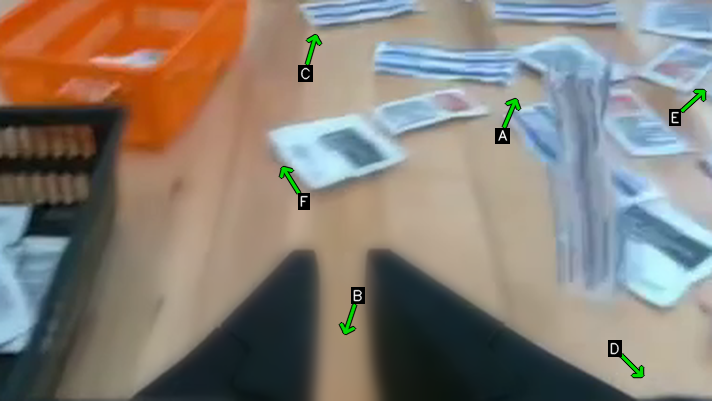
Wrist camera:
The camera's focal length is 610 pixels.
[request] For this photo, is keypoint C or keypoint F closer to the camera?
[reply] keypoint F
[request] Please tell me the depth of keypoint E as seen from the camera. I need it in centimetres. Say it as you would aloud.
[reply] thirty-eight centimetres
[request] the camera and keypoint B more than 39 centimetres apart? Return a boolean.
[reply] false
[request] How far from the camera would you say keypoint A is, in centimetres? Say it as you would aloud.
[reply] thirty-seven centimetres
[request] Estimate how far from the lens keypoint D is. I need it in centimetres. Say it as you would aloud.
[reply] twenty-three centimetres
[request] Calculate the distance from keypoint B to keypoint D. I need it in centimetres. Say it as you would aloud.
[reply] eleven centimetres
